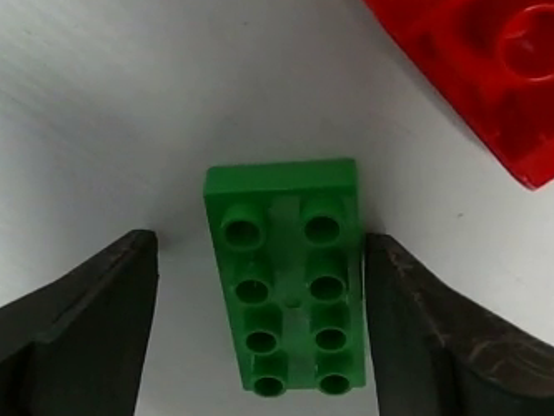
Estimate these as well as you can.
If the image were flipped only top to bottom, which side of the red lego at column 509, row 69 would the green lego at column 285, row 278 be on, right or left?
[A] left
[B] right
Answer: A
If a box is put right beside the red lego at column 509, row 69 on its right-hand side in the picture, is it horizontally closer to the green lego at column 285, row 278 than the red lego at column 509, row 69 is?
[A] yes
[B] no
Answer: B
